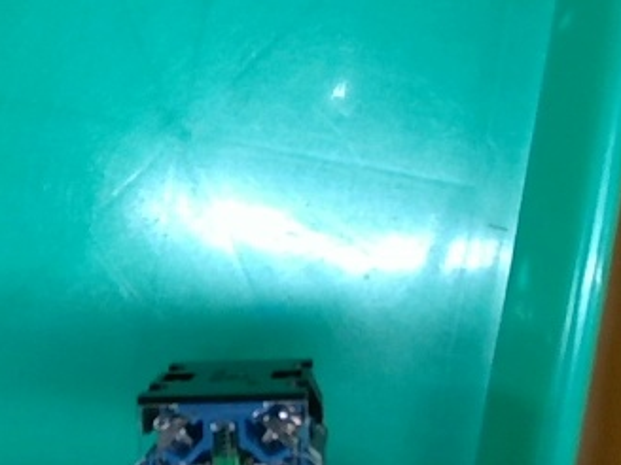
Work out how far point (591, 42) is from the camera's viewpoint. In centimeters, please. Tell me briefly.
The distance from the camera to point (591, 42) is 21.9 cm.
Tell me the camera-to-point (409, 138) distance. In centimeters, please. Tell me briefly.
Point (409, 138) is at a depth of 22.6 cm.
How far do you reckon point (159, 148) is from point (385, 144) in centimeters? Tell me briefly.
Measured in 3D, the distance from point (159, 148) to point (385, 144) is 6.9 cm.
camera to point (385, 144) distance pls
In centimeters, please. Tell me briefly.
Seen from the camera, point (385, 144) lies at a depth of 22.6 cm.
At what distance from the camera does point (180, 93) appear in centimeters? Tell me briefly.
Point (180, 93) lies at roughly 22.5 cm from the camera.
